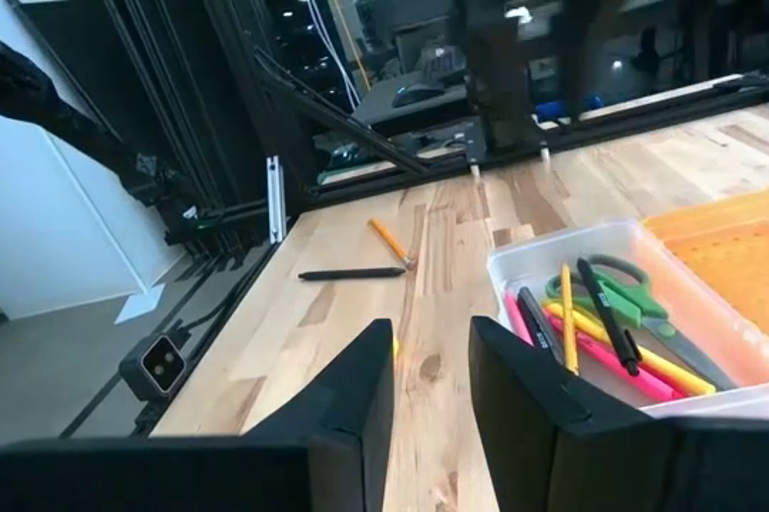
- For the TCP to reach the pink pen at x=652, y=386, what translation is needed in the TCP frame? Answer in cm. Leave out the unit. Count right and down and forward as positive.
= +14.9, +11.4, +13.5
- I'm teleoperating. How do I nudge the gripper in its own frame to get to the black pen at x=621, y=339? Answer in cm. Leave out the unit. Positive means right and down and forward.
= +14.6, +10.3, +17.2
- how far is the scissors at x=640, y=312 in front of gripper along the direction its pointing
Answer in cm. Leave out the unit.
= 20.5
- Exercise: find the lateral displacement from the fingertips to the yellow marker at x=687, y=381. Answer in cm. Leave out the unit. Count right as positive.
= +16.8
- left/right distance from the fingertips to the scissors at x=640, y=312
Answer in cm. Leave out the unit. Use signs: + is right.
= +17.5
